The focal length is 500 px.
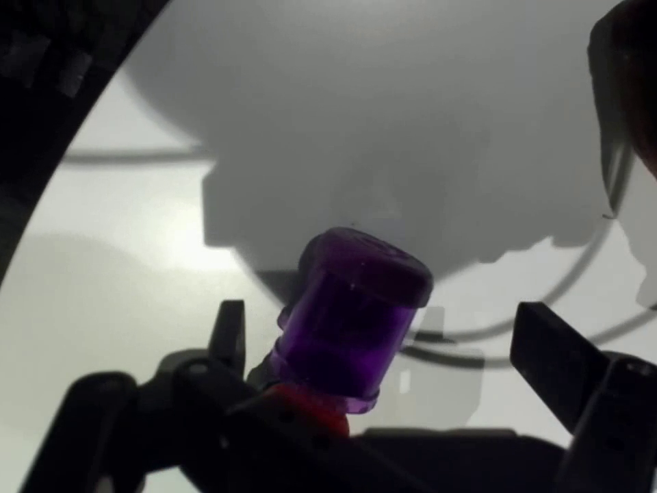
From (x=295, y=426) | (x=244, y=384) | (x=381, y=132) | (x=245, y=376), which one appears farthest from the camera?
(x=245, y=376)

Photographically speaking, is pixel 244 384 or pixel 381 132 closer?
pixel 244 384

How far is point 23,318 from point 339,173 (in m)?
0.148

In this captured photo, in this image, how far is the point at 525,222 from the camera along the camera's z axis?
220 millimetres

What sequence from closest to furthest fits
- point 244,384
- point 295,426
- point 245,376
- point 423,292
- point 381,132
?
1. point 295,426
2. point 244,384
3. point 423,292
4. point 381,132
5. point 245,376

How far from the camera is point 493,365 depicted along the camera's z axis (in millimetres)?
237

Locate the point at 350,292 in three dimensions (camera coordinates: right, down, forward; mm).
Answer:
(8, 16, 177)

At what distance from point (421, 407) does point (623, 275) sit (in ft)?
0.348

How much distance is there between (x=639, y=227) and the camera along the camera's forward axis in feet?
0.743

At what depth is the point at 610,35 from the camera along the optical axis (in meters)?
0.199

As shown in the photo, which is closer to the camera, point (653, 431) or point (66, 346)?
point (653, 431)

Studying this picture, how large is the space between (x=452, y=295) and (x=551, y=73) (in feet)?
0.318

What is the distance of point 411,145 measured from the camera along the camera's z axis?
0.206 meters

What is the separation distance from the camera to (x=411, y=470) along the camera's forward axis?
0.278 ft

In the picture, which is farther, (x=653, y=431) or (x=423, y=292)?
(x=423, y=292)

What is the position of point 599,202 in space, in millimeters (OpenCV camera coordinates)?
(113, -19, 221)

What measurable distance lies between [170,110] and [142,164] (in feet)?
0.079

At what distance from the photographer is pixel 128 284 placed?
8.19 inches

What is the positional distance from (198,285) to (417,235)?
0.315ft

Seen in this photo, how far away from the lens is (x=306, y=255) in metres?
0.213

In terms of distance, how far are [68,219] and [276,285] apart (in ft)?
0.295

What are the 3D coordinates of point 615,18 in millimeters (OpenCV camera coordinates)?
(106, -85, 197)

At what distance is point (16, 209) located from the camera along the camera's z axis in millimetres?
912
